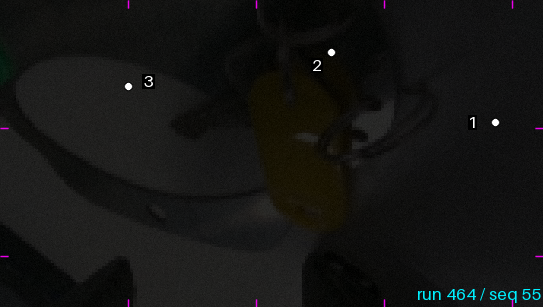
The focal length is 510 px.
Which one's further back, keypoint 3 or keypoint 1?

keypoint 3

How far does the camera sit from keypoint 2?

10.6 centimeters

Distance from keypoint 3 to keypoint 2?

6.6 centimeters

